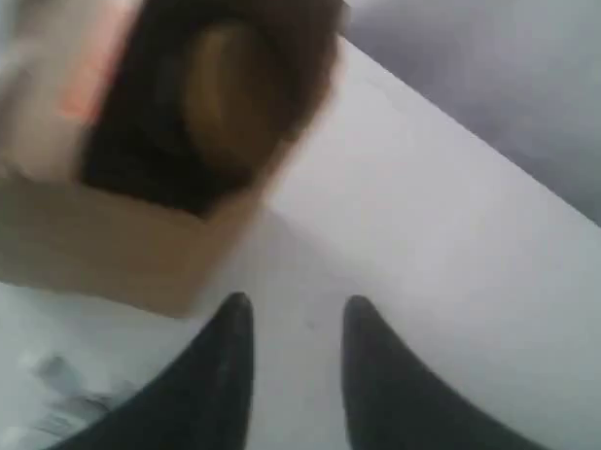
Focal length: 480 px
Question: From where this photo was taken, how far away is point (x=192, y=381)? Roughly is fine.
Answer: ~0.08 m

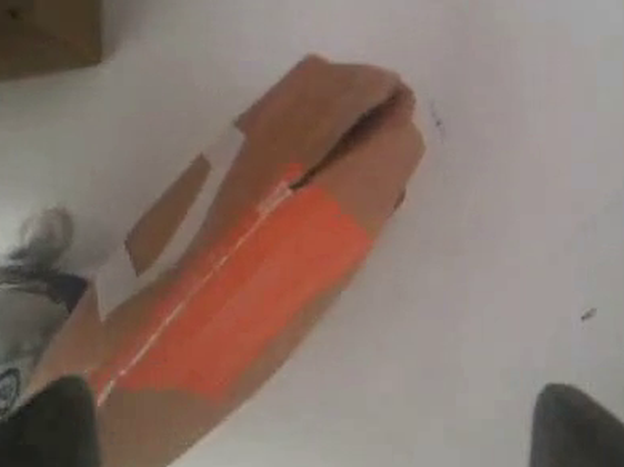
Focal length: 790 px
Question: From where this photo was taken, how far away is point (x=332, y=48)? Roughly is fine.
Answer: ~0.32 m

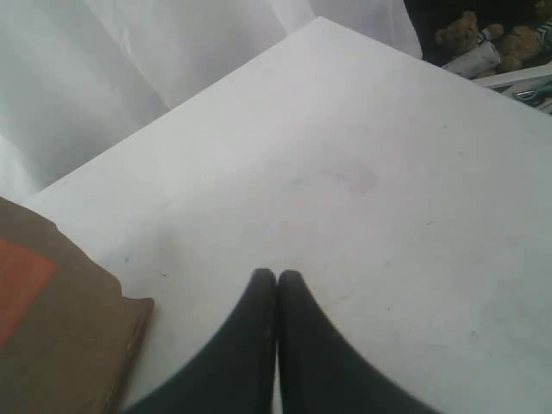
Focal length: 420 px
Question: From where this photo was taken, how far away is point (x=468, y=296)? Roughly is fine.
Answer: ~0.26 m

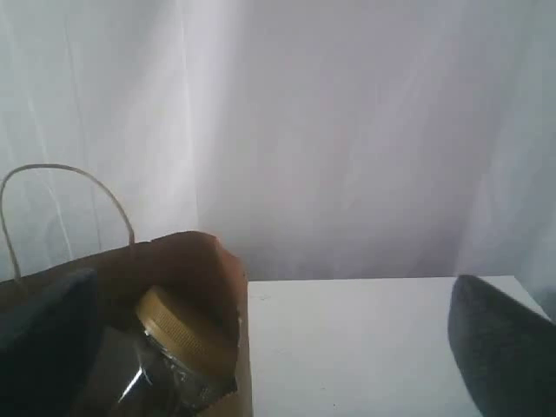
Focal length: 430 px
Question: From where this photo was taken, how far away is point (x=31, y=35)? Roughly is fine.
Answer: ~0.52 m

